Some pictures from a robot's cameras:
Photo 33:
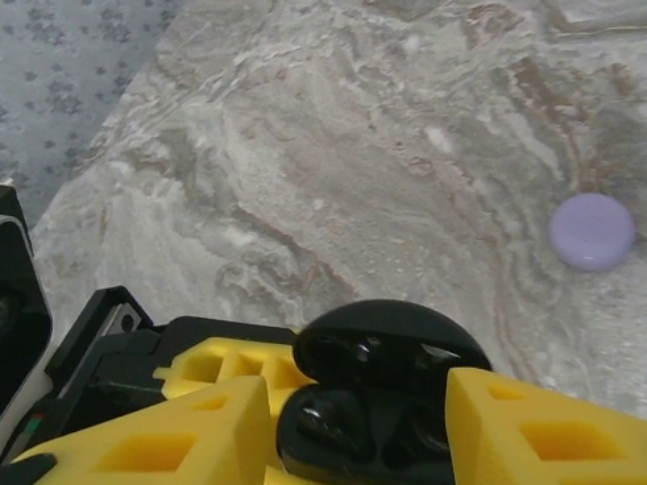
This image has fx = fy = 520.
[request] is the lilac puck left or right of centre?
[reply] Right.
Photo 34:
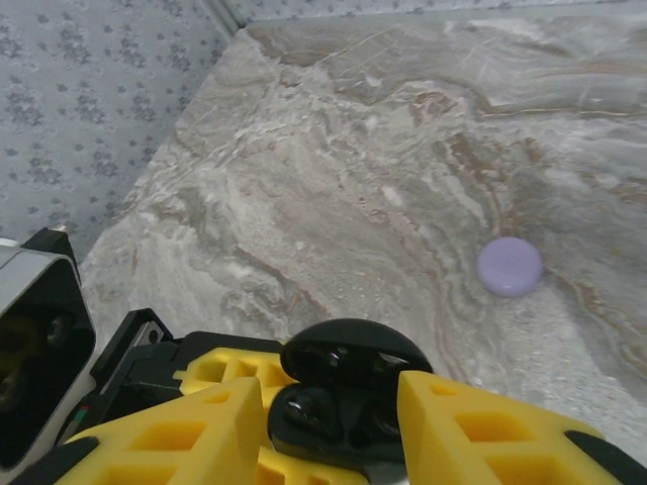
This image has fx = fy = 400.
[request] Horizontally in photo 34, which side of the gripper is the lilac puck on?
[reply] Right.
